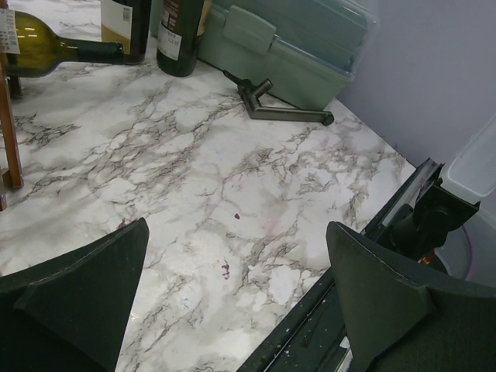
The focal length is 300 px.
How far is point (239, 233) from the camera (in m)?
0.419
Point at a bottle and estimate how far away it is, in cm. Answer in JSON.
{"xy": [181, 31], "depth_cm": 50.1}
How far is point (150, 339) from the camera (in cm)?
30.7
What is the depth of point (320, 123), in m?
0.653
